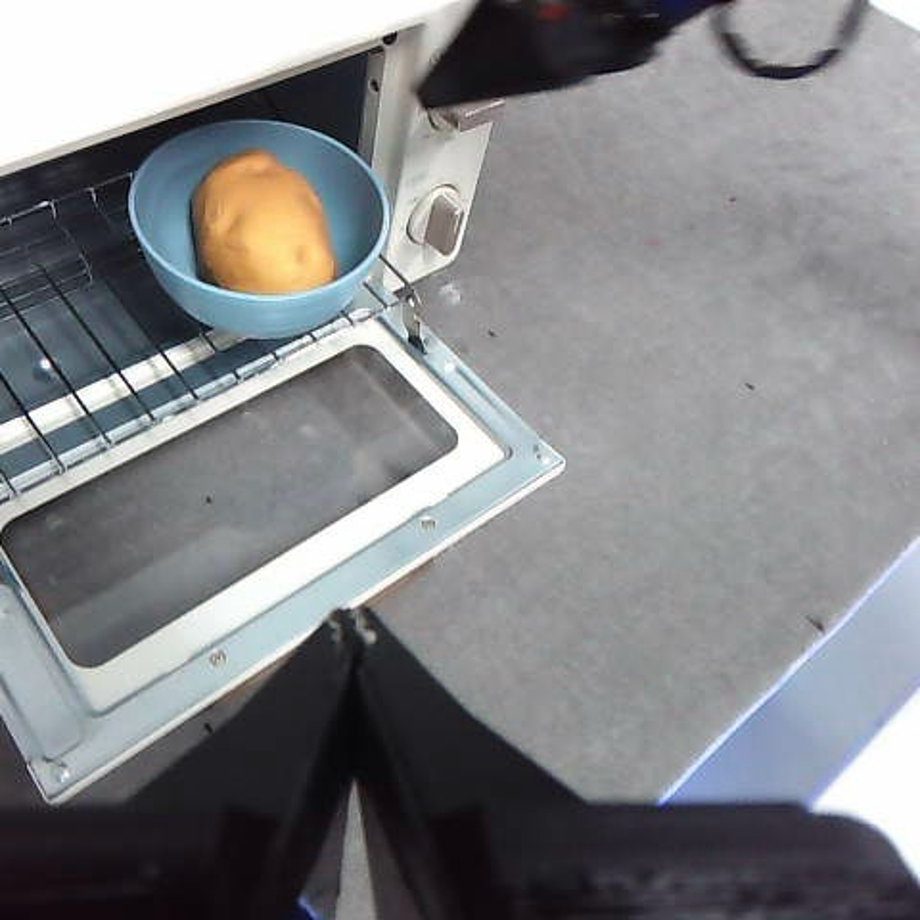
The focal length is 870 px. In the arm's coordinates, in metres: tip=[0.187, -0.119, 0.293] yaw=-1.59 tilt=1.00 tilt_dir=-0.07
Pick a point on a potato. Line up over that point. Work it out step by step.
Potato: pixel (263, 219)
Going straight down, the gripper lands: below the picture
Gap right in the picture ≈ -0.029 m
Gap up in the picture ≈ 0.272 m
Picture right, in the arm's axes = (cos(yaw), sin(yaw)) = (cos(-1.59), sin(-1.59)) = (-0.019, -1.000)
Picture up, in the arm's axes = (-sin(yaw), cos(yaw)) = (1.000, -0.019)
Move = gap right × picture right + gap up × picture up = -0.029 × (-0.019, -1.000) + 0.272 × (1.000, -0.019) = (0.273, 0.024) m
Goal = tip + move = (0.187, -0.119) + (0.273, 0.024) = (0.460, -0.095) m
Distance to move = √(0.273² + 0.024²) = 0.274 m
Lined up to begin with (within 0.02 m)? 0.274 ≥ 0.02, so no
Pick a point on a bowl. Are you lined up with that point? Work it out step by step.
Bowl: pixel (156, 213)
Going straight down, the gripper lands: below the picture
Gap right in the picture ≈ -0.082 m
Gap up in the picture ≈ 0.292 m
Picture right, in the arm's axes = (cos(yaw), sin(yaw)) = (cos(-1.59), sin(-1.59)) = (-0.019, -1.000)
Picture up, in the arm's axes = (-sin(yaw), cos(yaw)) = (1.000, -0.019)
Move = gap right × picture right + gap up × picture up = -0.082 × (-0.019, -1.000) + 0.292 × (1.000, -0.019) = (0.294, 0.076) m
Goal = tip + move = (0.187, -0.119) + (0.294, 0.076) = (0.481, -0.043) m
Distance to move = √(0.294² + 0.076²) = 0.304 m
Lined up (within 0.02 m)? 0.304 ≥ 0.02, so no
